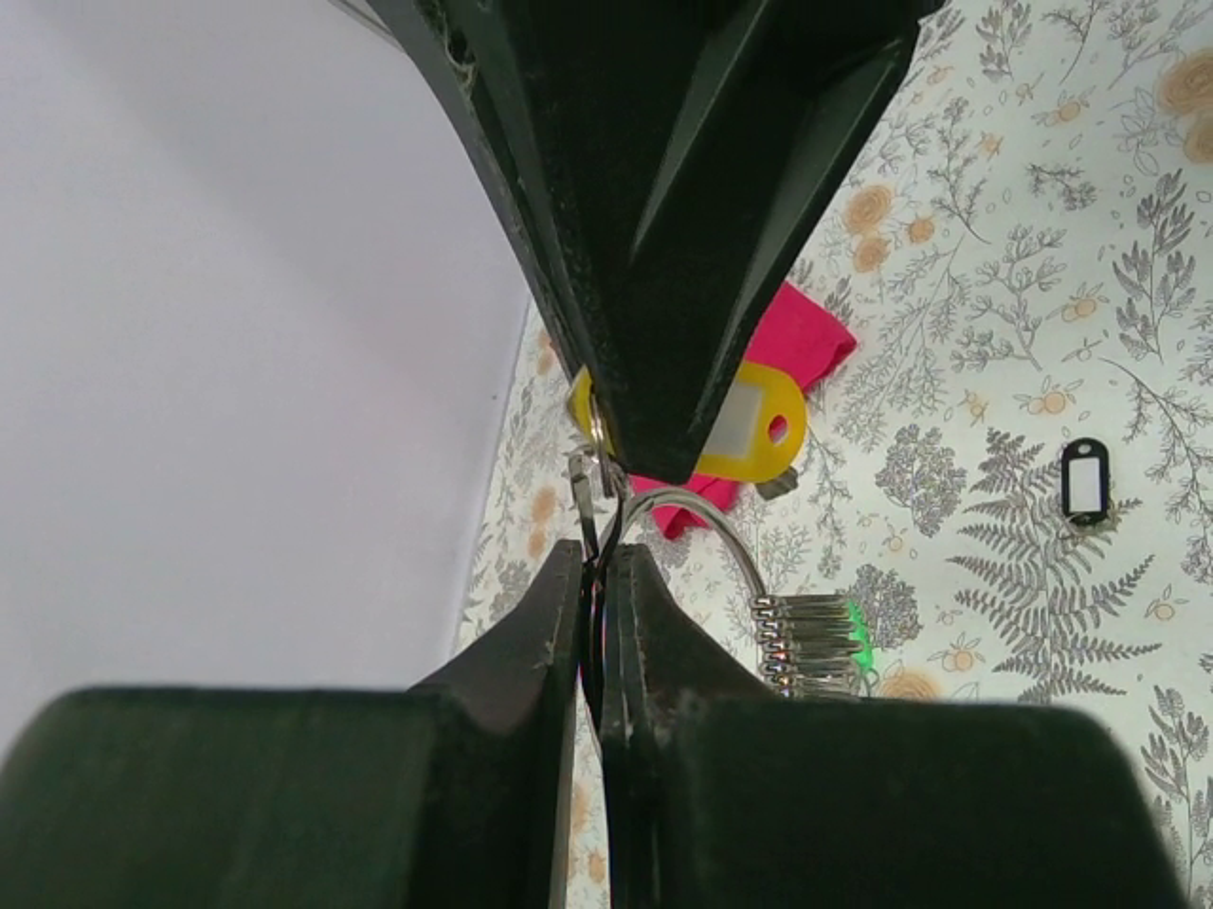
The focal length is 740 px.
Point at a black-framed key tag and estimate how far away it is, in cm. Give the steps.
Location: (1085, 459)
Edges: (1086, 438), (1086, 525)
Size in the image = 525 - 438 = 87 px
True size ~ 4.8 cm
Depth = focal length * true size / size in the image = 740 * 4.8 / 87 = 40.8 cm
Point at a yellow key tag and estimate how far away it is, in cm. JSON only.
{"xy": [755, 440], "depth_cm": 13.8}
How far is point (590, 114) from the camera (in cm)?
10.4
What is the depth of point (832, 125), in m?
0.115
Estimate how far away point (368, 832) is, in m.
0.029
